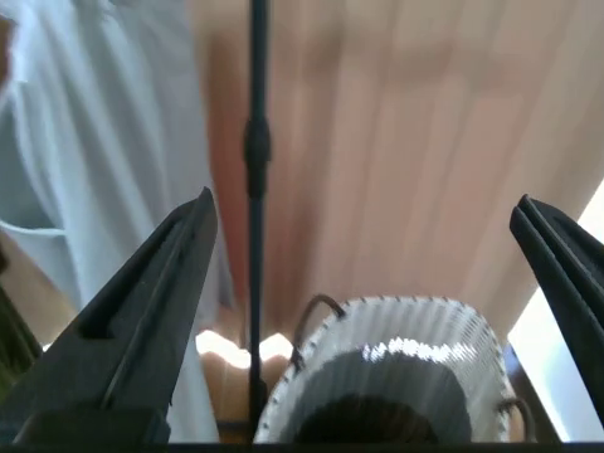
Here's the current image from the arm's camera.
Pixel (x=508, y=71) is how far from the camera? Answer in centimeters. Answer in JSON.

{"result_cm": 68.8}

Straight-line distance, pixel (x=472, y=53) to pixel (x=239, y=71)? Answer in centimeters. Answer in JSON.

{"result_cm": 38.2}

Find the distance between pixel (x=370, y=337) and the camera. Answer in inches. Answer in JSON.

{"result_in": 31.2}

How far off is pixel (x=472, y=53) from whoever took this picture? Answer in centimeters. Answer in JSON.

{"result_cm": 66.0}

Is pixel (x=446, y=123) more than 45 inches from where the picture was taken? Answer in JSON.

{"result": false}

